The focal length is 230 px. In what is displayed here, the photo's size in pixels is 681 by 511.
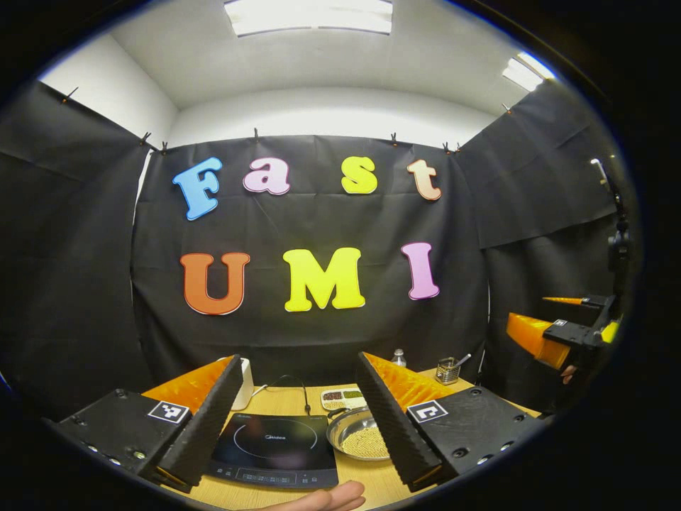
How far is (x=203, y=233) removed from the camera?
2.799ft

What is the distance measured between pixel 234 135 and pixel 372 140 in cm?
77.6

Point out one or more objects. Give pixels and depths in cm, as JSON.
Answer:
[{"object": "metal holder", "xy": [448, 369], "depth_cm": 65.2}, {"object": "compartment dish", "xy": [343, 399], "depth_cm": 62.4}]

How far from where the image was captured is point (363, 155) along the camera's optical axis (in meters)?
1.07

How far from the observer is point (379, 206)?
1031 millimetres

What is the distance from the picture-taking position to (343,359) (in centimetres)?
86.9

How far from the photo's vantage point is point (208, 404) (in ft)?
0.23

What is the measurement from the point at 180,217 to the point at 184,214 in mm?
23

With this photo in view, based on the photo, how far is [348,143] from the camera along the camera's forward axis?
108.1 cm

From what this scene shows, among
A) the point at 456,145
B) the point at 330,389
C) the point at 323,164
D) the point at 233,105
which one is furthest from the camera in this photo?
the point at 233,105

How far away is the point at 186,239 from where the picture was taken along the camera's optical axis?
823 millimetres

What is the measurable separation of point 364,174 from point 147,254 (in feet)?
3.66

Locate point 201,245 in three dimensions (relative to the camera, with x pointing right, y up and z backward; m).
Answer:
(-0.594, 0.053, -0.840)

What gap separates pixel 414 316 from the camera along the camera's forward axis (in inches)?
37.25

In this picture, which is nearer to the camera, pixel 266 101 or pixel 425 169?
pixel 425 169

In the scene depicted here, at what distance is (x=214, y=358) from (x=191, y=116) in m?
2.27

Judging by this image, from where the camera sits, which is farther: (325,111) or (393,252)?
(325,111)

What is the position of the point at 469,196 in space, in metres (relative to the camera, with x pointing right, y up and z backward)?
(0.727, 0.365, -1.074)
